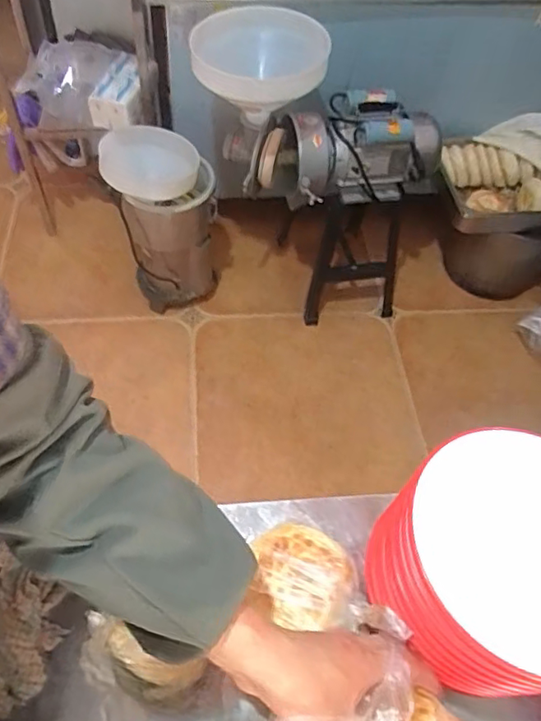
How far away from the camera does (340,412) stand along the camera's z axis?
156.2cm

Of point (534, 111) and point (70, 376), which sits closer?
point (70, 376)

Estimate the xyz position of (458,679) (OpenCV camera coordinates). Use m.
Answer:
(0.138, 0.236, 0.439)

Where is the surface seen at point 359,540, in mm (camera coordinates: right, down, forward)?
(89, 181, 585)

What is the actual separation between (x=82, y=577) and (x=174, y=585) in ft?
0.198

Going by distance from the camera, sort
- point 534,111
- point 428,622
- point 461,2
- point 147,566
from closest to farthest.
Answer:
point 147,566 < point 428,622 < point 461,2 < point 534,111

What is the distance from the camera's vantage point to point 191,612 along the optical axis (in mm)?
350

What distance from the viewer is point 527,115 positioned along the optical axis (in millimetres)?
1670

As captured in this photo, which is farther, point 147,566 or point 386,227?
point 386,227

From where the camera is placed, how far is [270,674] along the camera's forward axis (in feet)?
1.198

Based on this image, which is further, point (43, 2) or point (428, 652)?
point (43, 2)

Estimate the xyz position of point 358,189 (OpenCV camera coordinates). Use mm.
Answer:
(219, -440, 1395)

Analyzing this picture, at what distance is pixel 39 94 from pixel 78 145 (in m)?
0.404

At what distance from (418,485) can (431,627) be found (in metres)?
0.095

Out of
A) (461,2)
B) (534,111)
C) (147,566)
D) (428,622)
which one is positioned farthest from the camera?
(534,111)

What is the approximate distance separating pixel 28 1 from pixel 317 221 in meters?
1.063

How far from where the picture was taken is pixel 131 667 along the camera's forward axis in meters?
0.442

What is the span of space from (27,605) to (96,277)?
1.445 meters

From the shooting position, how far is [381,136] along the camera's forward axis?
1309mm

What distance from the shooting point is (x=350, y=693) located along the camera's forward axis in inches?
14.90

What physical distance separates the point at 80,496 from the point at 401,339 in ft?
5.110

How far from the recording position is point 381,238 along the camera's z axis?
1.959 metres

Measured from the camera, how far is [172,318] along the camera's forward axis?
5.491 feet
